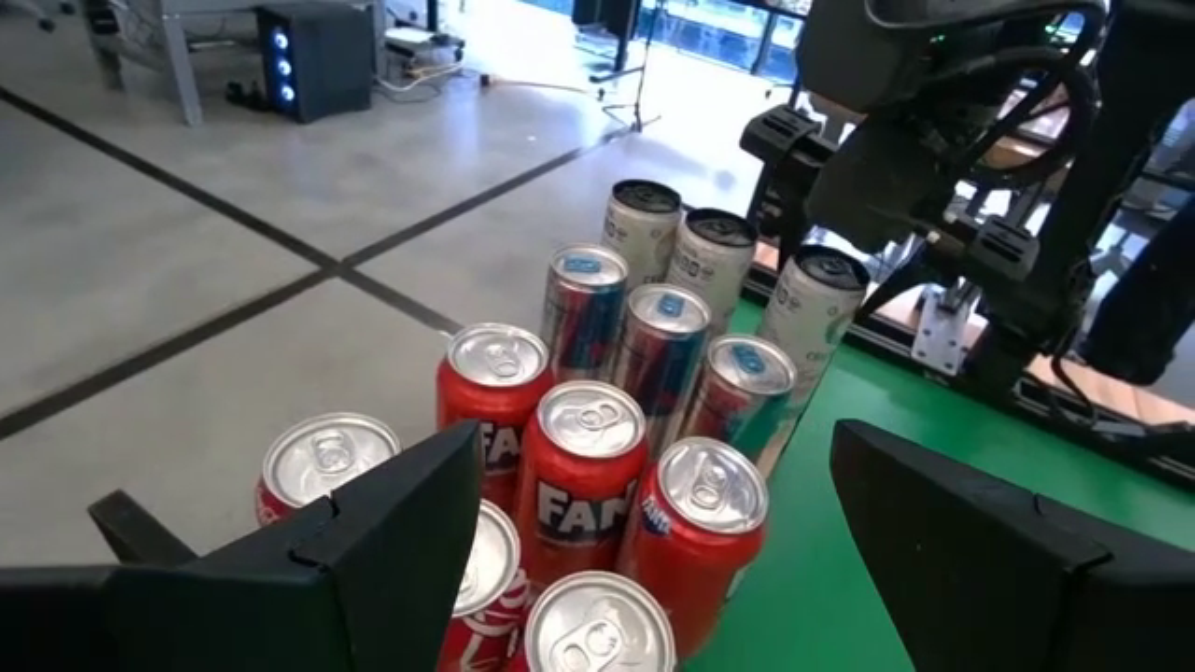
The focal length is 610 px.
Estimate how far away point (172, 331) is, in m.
1.574
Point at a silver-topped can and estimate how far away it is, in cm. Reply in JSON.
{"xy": [645, 213], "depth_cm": 43.8}
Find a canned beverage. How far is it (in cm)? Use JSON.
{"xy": [338, 445], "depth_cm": 25.7}
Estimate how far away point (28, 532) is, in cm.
110.1
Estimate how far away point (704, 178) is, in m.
3.142
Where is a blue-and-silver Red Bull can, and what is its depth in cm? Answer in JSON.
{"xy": [587, 269], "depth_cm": 39.7}
